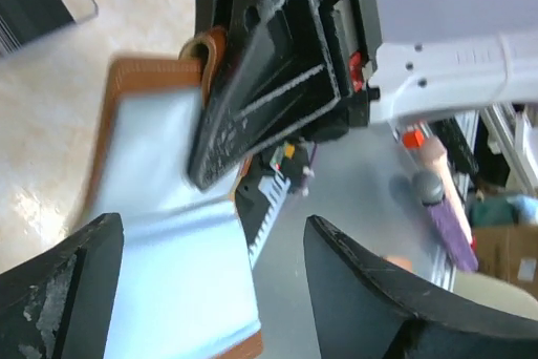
Would shoving the card holder near column 172, row 253 rightward bring it closer to the middle of the picture?
=> Yes.
Which edge of the photo, right or left, is the card holder near column 172, row 253 nearer to?
=> Left.
